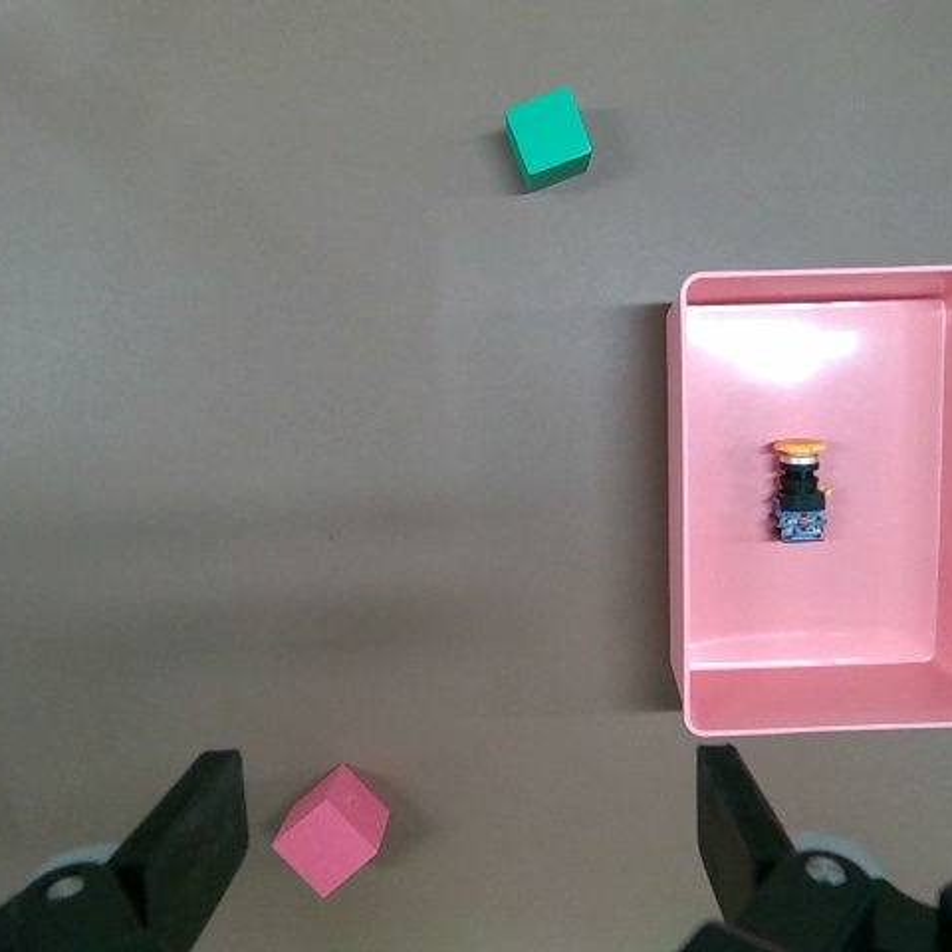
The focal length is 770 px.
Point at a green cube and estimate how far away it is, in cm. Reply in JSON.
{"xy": [550, 143], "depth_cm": 54.8}
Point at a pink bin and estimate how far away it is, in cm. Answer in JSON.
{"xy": [889, 623], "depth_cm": 63.4}
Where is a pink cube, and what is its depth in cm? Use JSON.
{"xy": [330, 833], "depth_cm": 59.6}
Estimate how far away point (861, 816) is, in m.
0.656
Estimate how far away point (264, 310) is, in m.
0.609
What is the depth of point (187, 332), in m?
0.611
